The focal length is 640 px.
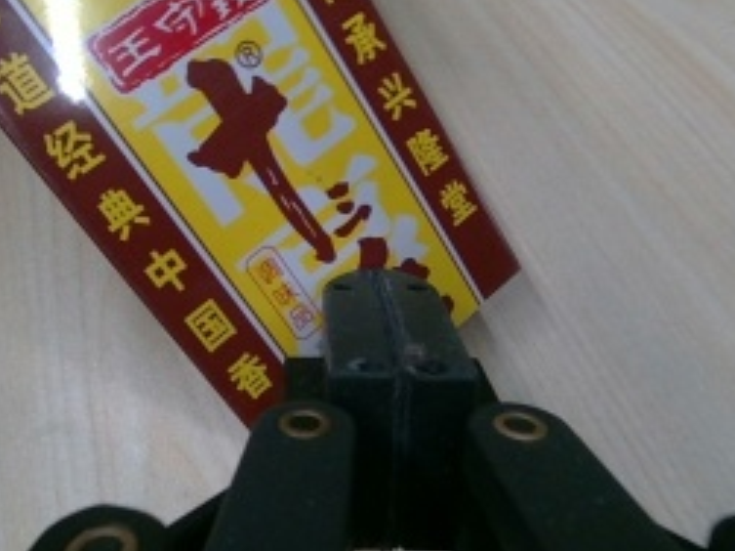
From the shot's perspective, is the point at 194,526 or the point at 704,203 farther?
the point at 704,203

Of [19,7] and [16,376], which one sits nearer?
[19,7]

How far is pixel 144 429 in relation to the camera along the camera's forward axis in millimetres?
134

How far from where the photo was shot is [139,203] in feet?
0.365

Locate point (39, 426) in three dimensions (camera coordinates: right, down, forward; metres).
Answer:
(-0.074, 0.034, 0.136)

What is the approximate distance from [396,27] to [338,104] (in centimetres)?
7.2

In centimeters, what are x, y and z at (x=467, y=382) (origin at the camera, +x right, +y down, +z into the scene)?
(1.1, 1.2, 7.4)

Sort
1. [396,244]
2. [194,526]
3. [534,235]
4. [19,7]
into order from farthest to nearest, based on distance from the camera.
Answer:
[534,235] > [396,244] > [19,7] > [194,526]

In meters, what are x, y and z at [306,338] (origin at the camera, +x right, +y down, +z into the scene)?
(-0.011, 0.011, 0.109)

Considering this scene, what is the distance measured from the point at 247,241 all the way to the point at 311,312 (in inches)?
0.83

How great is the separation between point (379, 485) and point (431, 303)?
27 millimetres

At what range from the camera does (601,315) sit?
139mm

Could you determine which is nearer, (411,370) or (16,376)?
(411,370)

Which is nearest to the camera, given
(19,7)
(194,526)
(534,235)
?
(194,526)

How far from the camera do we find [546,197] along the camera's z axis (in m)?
0.153

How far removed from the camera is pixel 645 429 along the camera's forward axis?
5.04 inches

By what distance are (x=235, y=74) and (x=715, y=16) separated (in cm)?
13.2

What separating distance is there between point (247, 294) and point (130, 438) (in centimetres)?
4.6

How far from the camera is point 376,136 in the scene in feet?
0.409

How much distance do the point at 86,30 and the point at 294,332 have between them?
0.062m

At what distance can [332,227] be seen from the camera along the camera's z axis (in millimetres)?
123

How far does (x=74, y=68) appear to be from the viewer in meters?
0.104

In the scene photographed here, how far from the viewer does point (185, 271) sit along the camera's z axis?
11.6 centimetres
